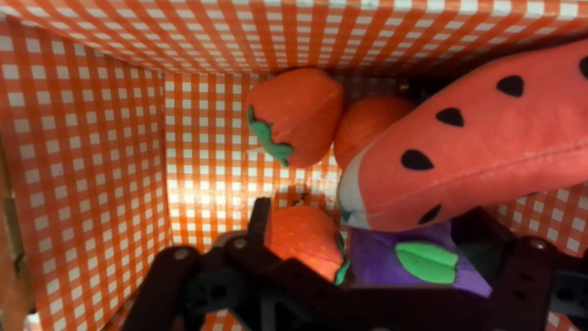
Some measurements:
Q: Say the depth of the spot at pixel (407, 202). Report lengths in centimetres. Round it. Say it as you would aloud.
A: Thirteen centimetres.
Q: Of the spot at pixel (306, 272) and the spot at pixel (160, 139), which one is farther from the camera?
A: The spot at pixel (160, 139).
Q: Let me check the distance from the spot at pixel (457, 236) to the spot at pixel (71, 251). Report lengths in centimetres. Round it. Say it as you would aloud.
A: Eighteen centimetres.
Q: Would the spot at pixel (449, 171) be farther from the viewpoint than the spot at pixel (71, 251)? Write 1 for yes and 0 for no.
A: 0
